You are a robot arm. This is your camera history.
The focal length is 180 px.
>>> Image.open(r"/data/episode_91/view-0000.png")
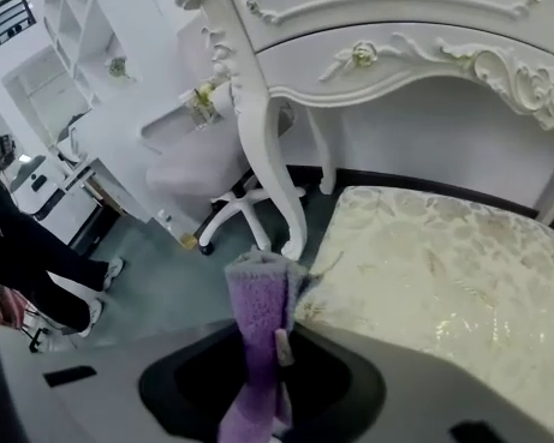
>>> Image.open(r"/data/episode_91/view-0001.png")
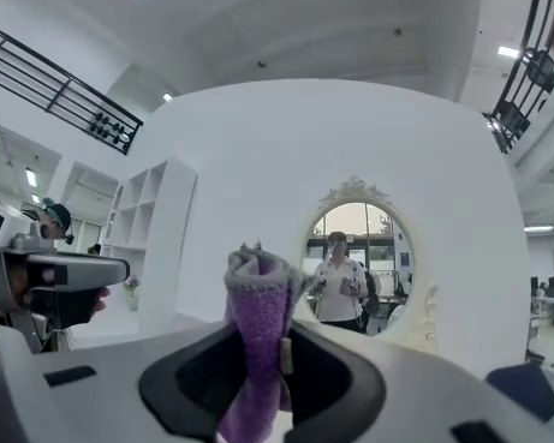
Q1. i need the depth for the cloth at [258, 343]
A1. 3.2 inches

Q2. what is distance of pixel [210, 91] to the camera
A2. 70.1 inches

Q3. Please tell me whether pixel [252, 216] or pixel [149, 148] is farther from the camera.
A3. Pixel [149, 148]

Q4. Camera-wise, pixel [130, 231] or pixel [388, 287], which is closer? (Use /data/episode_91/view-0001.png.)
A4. Pixel [388, 287]

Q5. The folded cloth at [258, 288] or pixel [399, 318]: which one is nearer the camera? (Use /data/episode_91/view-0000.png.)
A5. The folded cloth at [258, 288]

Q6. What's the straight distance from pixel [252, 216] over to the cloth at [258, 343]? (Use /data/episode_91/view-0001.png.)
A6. 34.7 inches

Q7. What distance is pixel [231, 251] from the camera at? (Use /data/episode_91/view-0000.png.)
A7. 30.9 inches

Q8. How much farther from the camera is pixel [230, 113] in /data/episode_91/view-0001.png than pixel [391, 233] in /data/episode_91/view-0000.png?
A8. 48.5 inches

